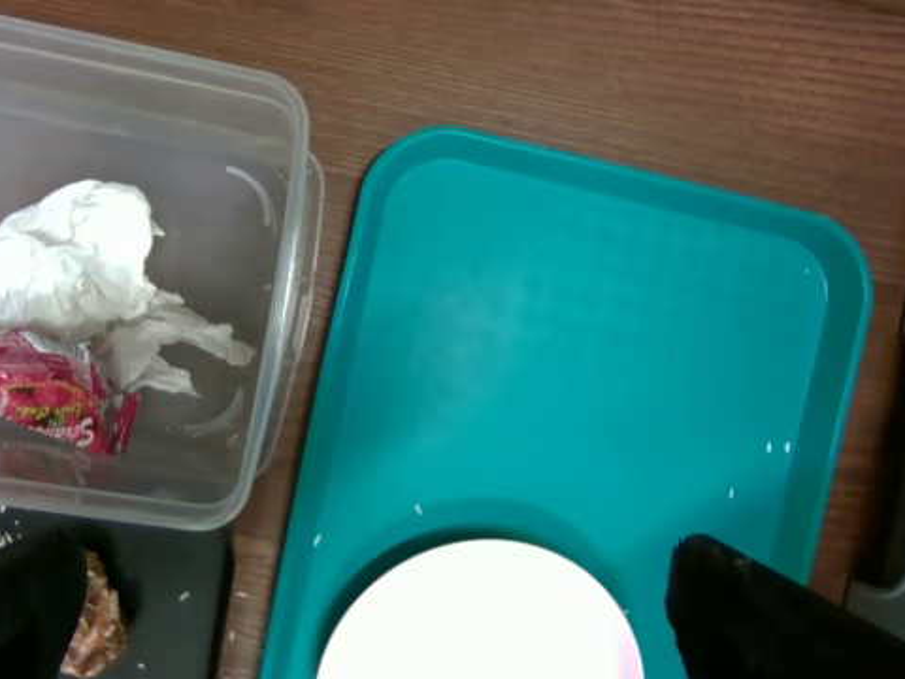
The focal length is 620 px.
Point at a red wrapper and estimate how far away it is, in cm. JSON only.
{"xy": [23, 376], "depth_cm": 28.6}
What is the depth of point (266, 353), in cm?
28.7
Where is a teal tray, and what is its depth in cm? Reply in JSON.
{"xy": [600, 321], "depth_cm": 35.7}
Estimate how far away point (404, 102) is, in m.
0.347
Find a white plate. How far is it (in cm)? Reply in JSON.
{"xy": [487, 610], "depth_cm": 35.3}
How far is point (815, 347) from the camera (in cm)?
36.8
